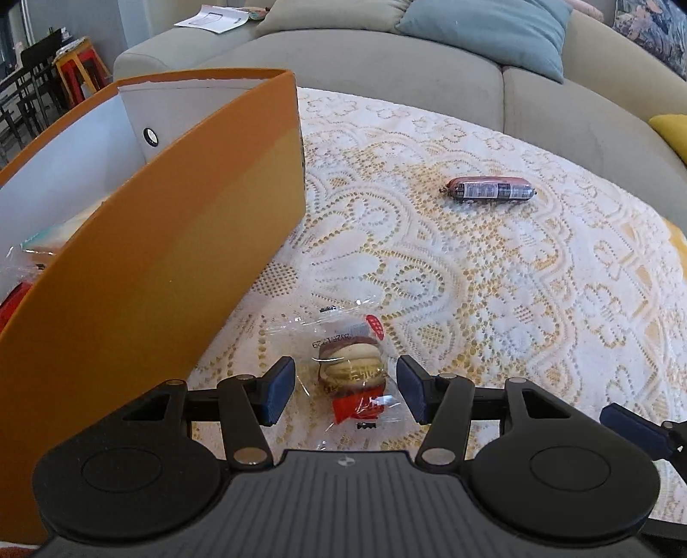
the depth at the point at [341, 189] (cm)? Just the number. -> 26.0
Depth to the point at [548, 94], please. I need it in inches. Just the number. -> 18.0
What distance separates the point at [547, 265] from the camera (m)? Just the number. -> 0.217
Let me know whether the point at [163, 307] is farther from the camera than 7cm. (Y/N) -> Y
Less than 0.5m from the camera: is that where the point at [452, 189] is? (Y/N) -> Y
